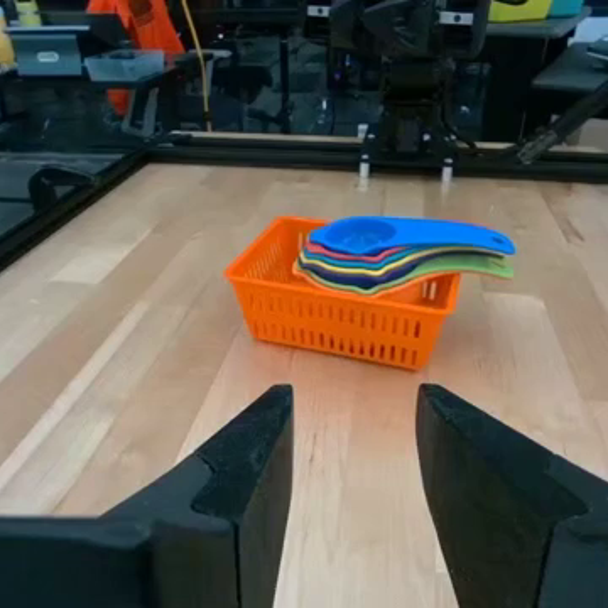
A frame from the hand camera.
How far must the end effector move forward until its tips are level with the orange basket at 382,330?
22.9 cm
Is the orange basket at 382,330 leftward or rightward of the gripper?
Right
